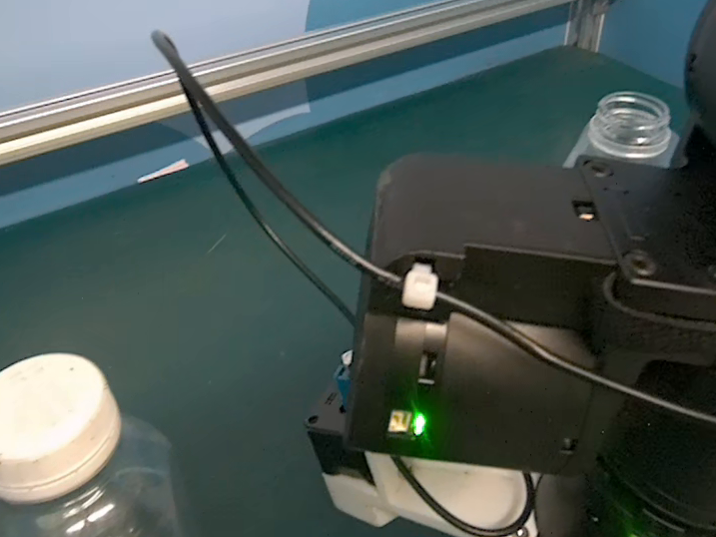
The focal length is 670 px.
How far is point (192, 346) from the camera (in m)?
0.423
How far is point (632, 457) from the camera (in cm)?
16.7
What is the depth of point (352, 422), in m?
0.154
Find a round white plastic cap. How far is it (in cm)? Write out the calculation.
Position in the image: (39, 419)
Edges: (13, 364), (70, 491)
Apparent size = √((70 - 13)² + (491 - 364)²) = 139 px
Actual size ≈ 3.7 cm
Depth = focal length · actual size / apparent size = 670 · 3.7 / 139 = 17.8 cm
